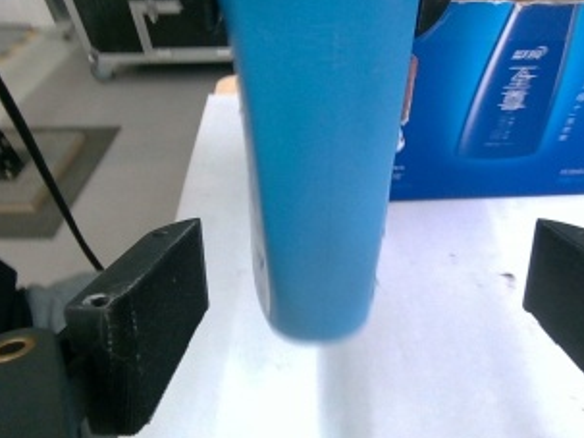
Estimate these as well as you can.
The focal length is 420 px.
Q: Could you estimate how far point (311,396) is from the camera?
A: 24.5 cm
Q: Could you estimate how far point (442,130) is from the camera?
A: 30.5 cm
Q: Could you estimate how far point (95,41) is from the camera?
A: 189.0 cm
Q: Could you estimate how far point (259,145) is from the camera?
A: 9.9 cm
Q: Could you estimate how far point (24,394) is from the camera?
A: 5.4 cm
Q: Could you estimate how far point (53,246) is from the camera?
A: 128.9 cm
